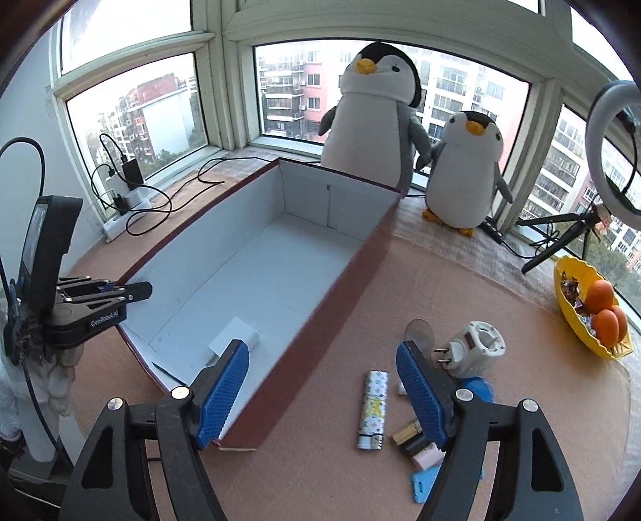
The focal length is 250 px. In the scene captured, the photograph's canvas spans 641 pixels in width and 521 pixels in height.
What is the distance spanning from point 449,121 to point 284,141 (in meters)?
0.447

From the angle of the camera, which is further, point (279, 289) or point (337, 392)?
point (279, 289)

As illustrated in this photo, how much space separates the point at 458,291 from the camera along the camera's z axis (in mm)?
311

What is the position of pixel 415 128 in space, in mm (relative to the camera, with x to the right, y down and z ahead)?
(155, -249, 333)

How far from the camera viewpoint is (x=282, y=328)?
0.903ft

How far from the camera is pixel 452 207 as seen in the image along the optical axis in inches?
14.46

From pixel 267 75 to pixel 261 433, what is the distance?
2.419 ft

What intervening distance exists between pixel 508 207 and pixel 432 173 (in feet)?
0.574

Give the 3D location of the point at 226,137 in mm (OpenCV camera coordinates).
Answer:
(-272, -403, 587)

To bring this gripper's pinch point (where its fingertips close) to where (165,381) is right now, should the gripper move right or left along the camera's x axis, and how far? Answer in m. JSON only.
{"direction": "left", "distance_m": 0.118}

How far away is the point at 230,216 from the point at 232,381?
0.257m

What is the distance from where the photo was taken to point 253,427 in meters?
0.153

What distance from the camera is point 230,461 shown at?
18.0 centimetres

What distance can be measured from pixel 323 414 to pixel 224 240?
245 mm

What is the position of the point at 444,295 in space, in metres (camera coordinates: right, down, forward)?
(0.166, 0.023, 0.307)

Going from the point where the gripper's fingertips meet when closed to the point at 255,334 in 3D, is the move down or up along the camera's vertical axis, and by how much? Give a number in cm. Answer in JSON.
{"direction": "down", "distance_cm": 2.3}

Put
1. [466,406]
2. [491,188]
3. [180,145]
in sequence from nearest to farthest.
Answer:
[466,406] < [491,188] < [180,145]

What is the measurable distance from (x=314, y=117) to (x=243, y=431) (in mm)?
638

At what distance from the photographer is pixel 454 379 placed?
0.226 m

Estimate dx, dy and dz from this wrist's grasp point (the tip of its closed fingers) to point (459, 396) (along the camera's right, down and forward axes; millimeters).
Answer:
(46, 4, -61)

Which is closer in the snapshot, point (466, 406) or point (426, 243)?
point (466, 406)

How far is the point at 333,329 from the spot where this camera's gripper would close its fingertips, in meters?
0.111

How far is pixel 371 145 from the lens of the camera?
36.4 centimetres

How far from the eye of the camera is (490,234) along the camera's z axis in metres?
0.396

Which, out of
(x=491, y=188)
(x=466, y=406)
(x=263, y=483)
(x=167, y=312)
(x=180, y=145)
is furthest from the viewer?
(x=180, y=145)

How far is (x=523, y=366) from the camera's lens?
9.15 inches

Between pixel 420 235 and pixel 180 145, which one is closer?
pixel 420 235
